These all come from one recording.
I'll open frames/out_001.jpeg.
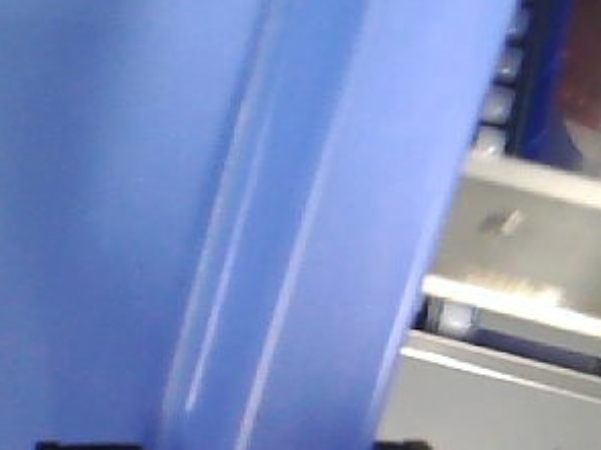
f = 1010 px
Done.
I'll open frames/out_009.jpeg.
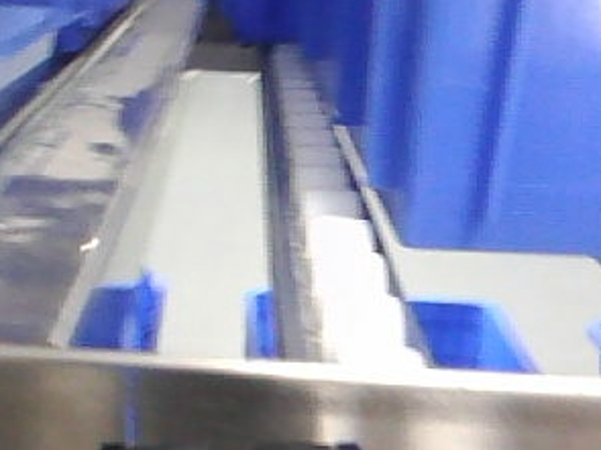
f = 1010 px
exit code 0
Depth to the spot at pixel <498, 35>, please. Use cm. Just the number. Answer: 30.5
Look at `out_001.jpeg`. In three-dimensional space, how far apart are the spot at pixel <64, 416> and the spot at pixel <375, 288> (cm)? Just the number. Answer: 8.1
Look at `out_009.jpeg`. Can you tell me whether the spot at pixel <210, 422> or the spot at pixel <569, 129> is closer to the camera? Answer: spot at pixel <210, 422>
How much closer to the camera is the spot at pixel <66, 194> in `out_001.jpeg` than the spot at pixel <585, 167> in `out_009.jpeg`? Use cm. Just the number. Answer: 14.7
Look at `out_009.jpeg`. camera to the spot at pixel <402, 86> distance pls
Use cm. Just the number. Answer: 33.9
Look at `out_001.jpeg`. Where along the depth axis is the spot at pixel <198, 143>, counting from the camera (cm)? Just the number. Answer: 16.7
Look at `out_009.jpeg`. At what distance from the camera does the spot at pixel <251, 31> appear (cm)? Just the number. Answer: 89.5
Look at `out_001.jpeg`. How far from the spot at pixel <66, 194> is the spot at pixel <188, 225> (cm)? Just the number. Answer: 2.1
